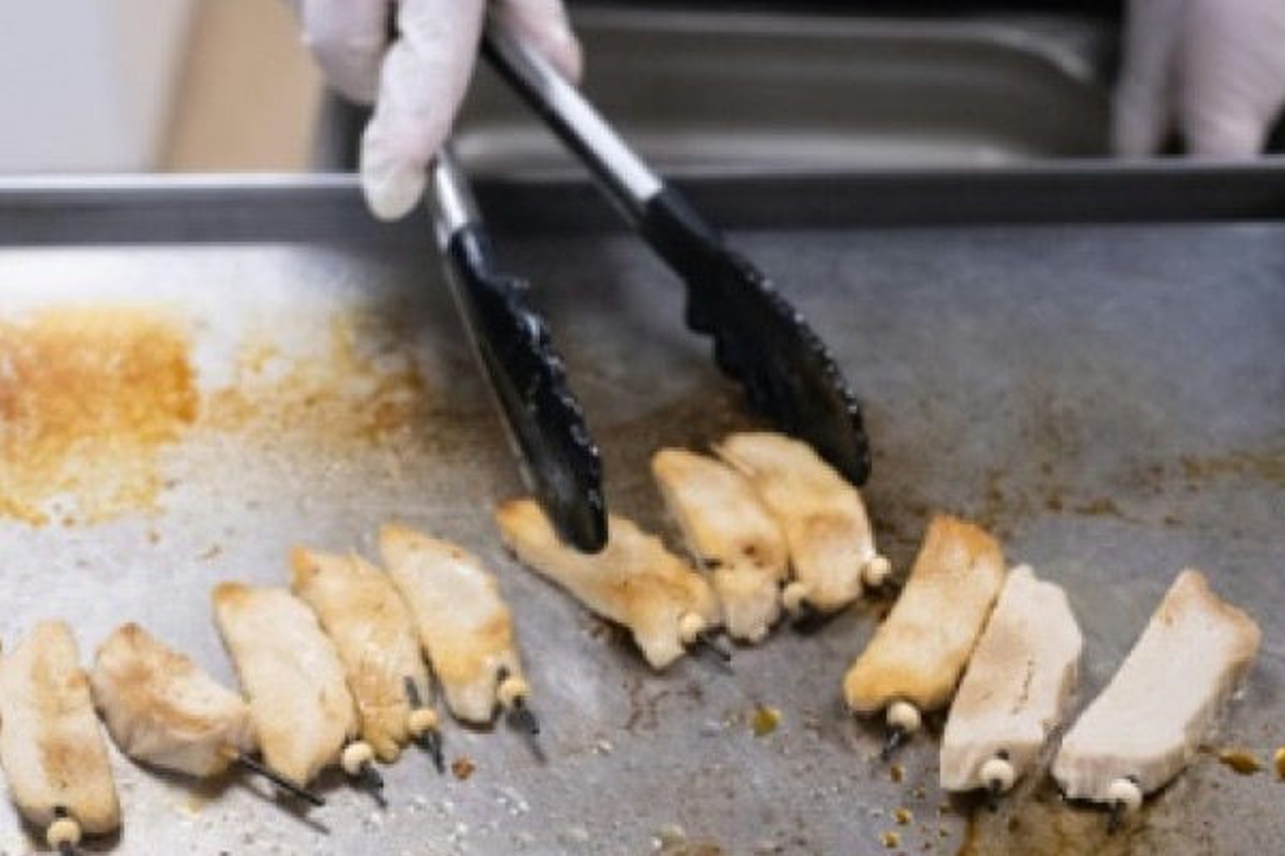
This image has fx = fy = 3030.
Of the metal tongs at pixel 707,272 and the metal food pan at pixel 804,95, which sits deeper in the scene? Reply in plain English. It would be the metal food pan.
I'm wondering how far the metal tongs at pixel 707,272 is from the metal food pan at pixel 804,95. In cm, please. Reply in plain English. They're about 26.9 centimeters apart.
